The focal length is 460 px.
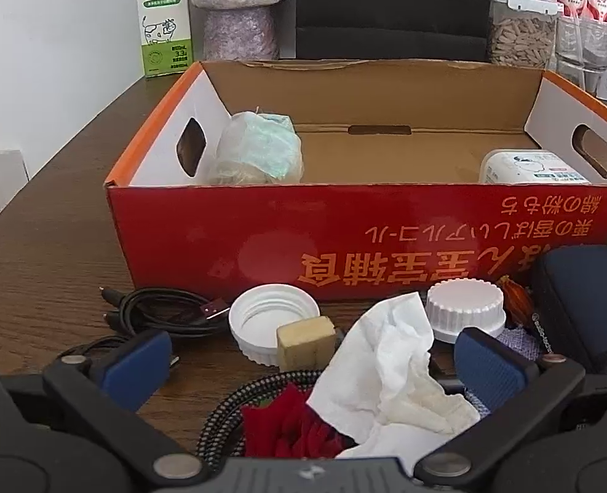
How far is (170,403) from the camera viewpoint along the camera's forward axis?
188 mm

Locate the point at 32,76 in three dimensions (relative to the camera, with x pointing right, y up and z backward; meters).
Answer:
(-0.509, 0.308, -0.706)

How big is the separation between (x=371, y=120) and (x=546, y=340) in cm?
27.8

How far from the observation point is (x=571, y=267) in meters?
0.190

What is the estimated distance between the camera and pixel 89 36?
2.174 feet

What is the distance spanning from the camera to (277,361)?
199 mm

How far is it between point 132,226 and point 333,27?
1.479 feet

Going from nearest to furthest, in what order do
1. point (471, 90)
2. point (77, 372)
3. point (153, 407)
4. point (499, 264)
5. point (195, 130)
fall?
point (77, 372), point (153, 407), point (499, 264), point (195, 130), point (471, 90)

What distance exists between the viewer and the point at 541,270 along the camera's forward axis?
0.196m

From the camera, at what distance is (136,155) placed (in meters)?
0.222

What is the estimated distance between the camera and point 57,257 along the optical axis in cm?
27.2

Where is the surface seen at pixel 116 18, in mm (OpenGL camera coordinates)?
(-311, 371, -644)

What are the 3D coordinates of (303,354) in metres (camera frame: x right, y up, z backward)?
(0.000, -0.043, -0.180)

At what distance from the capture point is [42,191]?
344 millimetres

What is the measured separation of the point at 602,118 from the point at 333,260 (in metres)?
0.256

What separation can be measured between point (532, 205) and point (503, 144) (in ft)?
0.729

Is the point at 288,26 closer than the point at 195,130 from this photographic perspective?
No

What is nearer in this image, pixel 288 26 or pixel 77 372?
pixel 77 372

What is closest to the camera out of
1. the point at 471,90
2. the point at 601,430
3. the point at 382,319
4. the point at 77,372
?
the point at 601,430

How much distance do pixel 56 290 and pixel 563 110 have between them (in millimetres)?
416

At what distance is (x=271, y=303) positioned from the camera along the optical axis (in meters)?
0.213

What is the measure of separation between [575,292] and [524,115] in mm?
286

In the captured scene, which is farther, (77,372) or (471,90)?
(471,90)
